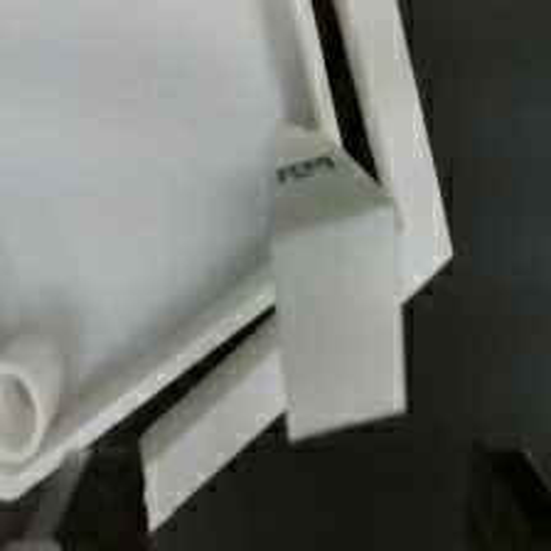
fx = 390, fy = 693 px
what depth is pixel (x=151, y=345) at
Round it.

23 cm

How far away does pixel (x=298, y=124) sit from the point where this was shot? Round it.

21 cm

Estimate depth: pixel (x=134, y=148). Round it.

21 cm

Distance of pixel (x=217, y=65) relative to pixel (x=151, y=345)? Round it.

10 cm

